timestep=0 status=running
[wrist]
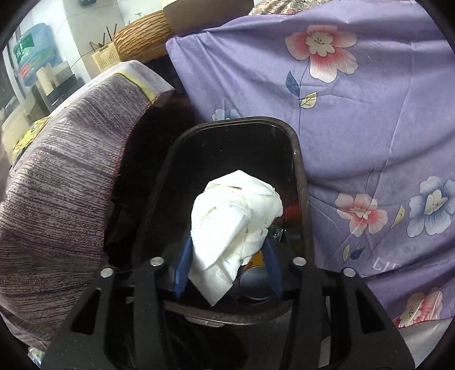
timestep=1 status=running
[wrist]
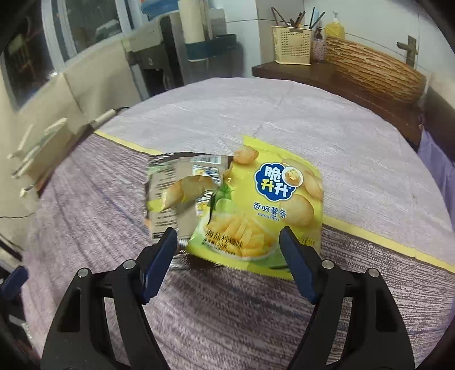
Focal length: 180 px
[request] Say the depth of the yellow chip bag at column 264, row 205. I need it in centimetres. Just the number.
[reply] 13.9
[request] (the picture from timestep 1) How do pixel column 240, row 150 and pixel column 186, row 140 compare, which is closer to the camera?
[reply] pixel column 240, row 150
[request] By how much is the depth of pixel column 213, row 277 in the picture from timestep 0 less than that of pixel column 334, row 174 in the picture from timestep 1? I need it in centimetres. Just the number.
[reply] 7.9
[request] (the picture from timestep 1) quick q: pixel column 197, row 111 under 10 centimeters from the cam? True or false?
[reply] False
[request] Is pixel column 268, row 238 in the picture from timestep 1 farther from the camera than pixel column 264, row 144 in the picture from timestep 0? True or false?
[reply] False
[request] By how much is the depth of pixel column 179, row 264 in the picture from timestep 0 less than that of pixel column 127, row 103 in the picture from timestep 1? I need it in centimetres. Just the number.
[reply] 61.7
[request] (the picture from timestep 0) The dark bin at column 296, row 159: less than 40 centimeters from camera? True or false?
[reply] True
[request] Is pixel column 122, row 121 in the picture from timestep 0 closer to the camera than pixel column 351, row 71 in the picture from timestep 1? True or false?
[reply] True
